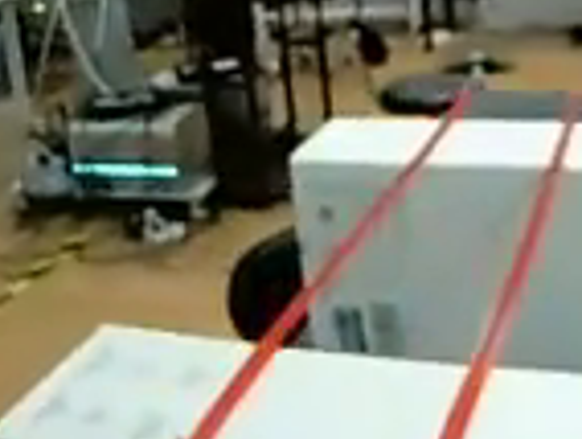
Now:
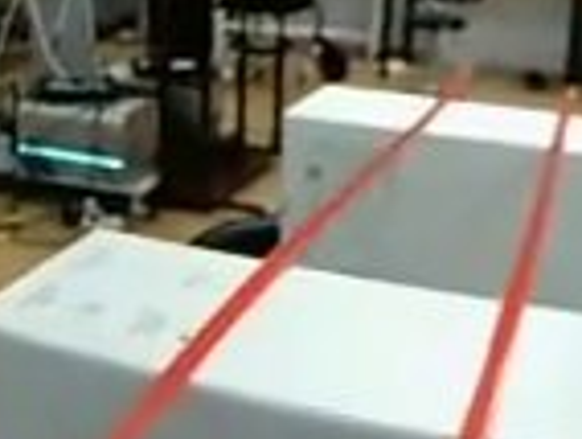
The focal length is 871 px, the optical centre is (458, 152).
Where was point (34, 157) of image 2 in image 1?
[90, 175]
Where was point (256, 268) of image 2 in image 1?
[249, 355]
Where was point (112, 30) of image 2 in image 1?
[153, 37]
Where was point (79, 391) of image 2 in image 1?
out of view
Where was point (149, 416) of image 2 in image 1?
out of view
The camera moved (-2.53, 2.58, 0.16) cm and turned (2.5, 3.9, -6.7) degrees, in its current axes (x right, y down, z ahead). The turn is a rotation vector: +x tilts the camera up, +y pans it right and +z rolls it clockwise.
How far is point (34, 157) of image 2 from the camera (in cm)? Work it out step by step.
Match in image 1: (90, 175)
Lens distortion: too large to triangulate
Depth ≈ 253.3 cm
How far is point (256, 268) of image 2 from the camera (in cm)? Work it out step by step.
Match in image 1: (249, 355)
Lens distortion: too large to triangulate
Depth ≈ 20.9 cm
